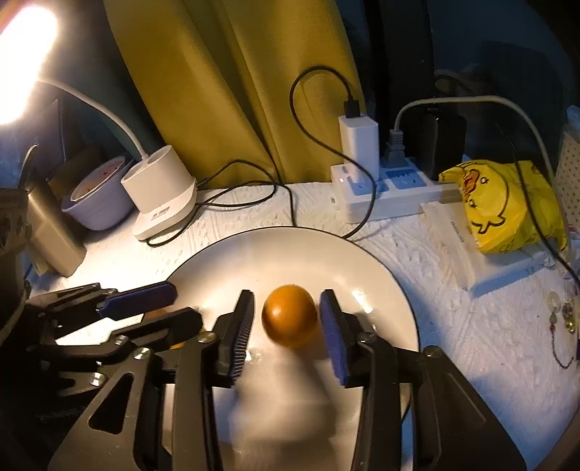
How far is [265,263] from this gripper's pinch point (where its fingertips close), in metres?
0.047

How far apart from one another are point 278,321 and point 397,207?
14.7cm

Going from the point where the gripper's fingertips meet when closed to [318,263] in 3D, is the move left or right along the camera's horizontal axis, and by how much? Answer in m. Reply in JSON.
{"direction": "right", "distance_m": 0.021}

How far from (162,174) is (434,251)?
30.7 centimetres

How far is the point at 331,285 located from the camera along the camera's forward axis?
14.6 cm

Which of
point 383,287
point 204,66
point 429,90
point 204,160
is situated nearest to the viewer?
point 383,287

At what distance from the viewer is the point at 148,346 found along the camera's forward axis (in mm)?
83

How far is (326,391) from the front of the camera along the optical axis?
0.103m

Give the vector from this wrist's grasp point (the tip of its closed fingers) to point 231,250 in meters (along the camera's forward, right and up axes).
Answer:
(0.042, -0.045, 0.026)

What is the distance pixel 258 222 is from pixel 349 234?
0.097m

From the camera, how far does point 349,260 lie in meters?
0.143

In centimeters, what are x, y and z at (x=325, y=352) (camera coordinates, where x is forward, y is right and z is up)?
(12.0, 2.3, -6.9)

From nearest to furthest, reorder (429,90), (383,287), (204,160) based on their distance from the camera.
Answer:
(383,287) < (429,90) < (204,160)

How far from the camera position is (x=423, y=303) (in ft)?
0.424

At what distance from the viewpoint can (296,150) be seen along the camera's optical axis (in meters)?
0.238

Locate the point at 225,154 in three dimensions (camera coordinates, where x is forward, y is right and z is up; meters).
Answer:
(0.265, -0.080, 0.105)

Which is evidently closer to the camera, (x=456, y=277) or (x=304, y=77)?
(x=456, y=277)

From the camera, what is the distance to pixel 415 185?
181 millimetres

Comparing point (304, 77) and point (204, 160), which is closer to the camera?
point (304, 77)

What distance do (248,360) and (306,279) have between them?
0.069 m

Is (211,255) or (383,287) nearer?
(383,287)

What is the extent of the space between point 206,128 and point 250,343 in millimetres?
232

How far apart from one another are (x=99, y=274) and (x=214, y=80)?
27.4 centimetres

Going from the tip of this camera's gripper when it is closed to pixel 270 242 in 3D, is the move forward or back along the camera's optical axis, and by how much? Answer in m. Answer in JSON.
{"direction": "forward", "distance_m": 0.040}

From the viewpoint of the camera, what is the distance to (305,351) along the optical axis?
0.123 m

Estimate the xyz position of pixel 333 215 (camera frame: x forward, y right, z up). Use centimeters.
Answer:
(21.5, 4.5, 2.1)

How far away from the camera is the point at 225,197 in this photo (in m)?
0.277
